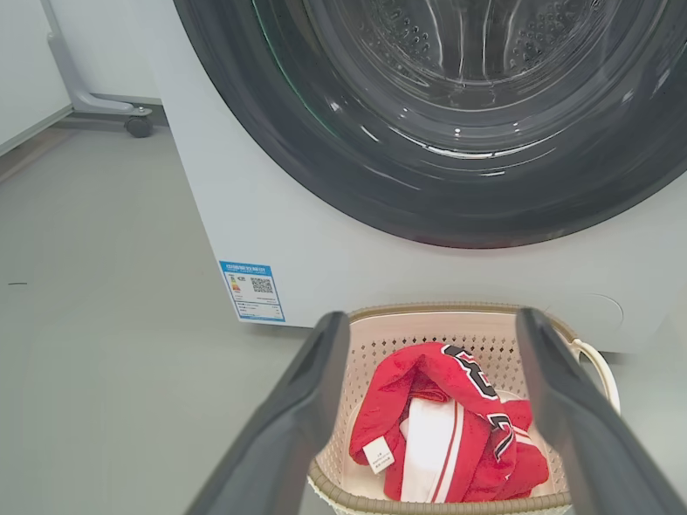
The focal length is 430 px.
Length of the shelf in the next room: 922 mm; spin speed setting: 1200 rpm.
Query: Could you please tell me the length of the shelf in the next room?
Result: 922 mm
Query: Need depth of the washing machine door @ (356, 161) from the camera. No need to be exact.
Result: About 43 centimetres from the camera.
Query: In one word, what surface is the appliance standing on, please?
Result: Floor
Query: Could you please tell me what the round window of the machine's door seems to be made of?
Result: Glass or clear plastic
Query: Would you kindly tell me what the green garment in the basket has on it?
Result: The garment in the basket is red and white, not green, and it has dark lettering with white edges.
